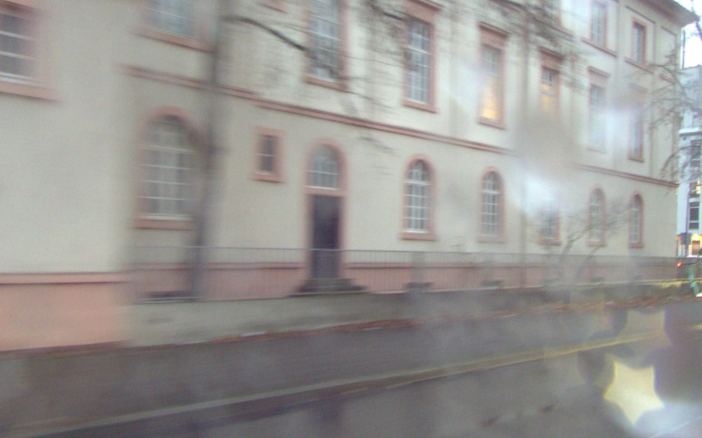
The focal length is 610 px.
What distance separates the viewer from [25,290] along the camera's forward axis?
741 centimetres

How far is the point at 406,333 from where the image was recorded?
1030 cm

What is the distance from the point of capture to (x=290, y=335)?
960 cm

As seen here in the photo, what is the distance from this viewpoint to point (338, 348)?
870cm

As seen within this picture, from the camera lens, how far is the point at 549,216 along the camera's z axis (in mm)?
22749

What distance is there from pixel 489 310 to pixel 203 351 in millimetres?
7186

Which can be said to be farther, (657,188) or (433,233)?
(657,188)

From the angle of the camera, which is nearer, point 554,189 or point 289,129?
point 289,129

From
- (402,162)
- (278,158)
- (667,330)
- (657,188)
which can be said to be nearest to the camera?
(667,330)

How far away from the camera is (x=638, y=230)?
27546mm

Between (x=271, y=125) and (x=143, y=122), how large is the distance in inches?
133

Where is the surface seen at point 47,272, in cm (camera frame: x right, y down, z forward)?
(-382, 65, 760)

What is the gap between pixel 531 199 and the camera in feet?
71.5

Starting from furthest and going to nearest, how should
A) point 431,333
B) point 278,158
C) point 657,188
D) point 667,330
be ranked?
point 657,188 → point 278,158 → point 667,330 → point 431,333

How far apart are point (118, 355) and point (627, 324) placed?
1004 cm

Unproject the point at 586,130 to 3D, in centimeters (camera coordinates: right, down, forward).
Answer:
(937, -335, 2445)

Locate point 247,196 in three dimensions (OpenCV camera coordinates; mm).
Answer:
(-2343, -492, 13810)

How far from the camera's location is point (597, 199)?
2505 cm

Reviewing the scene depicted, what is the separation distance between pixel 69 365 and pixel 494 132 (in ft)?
53.4

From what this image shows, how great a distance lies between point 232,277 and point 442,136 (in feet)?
27.4

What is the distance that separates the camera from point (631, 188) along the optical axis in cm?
2665

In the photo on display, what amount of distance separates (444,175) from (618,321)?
7.33 meters

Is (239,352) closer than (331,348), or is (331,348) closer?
(239,352)
